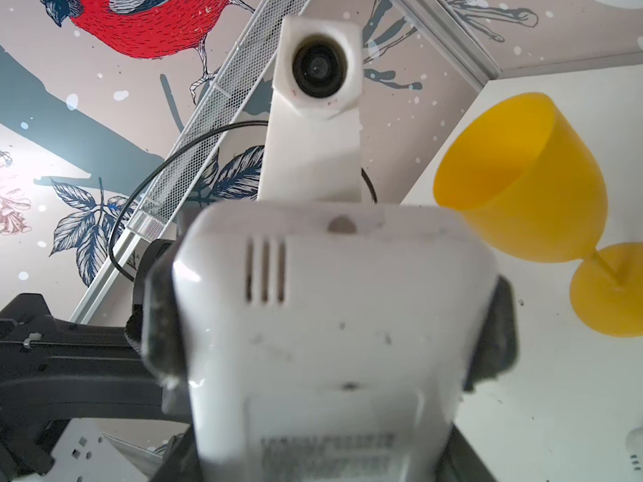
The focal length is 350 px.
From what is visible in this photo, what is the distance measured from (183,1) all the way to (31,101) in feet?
0.946

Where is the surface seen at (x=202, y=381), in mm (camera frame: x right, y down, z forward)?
(-21, 23, 61)

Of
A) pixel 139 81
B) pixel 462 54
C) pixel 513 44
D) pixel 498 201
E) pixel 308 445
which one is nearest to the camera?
pixel 308 445

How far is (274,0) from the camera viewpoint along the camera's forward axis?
1.653 ft

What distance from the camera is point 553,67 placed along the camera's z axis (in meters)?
0.474

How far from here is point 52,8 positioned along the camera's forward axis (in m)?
0.510

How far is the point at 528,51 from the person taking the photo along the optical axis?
51.5 centimetres

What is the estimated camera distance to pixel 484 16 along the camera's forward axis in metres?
0.516

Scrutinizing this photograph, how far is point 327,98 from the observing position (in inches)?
5.25

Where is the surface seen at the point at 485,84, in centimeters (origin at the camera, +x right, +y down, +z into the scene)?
(30.3, -27.2, 62.7)

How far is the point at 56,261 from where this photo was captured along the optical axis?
635 millimetres

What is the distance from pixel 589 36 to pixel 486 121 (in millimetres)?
326

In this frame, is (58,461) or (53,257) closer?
(58,461)

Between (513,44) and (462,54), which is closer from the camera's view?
(513,44)

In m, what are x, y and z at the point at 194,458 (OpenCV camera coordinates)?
(-0.027, 0.043, 0.076)

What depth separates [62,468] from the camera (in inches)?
11.94

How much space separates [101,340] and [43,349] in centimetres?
3.6

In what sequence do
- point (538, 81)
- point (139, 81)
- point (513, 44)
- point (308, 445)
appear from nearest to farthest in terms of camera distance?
point (308, 445)
point (538, 81)
point (513, 44)
point (139, 81)

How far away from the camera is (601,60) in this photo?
0.405m

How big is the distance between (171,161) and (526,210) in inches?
20.81

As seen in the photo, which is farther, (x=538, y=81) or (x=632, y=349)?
(x=538, y=81)

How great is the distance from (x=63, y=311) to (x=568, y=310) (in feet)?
2.616
